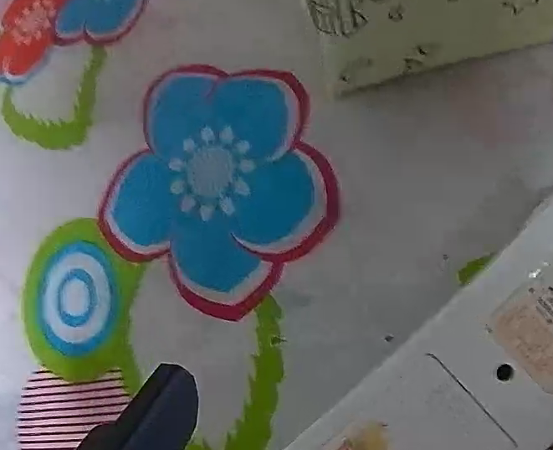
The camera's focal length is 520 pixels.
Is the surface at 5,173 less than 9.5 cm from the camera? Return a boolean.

False

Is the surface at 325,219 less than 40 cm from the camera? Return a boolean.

True

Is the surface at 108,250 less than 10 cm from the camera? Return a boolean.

False

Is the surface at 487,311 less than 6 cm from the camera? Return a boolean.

False

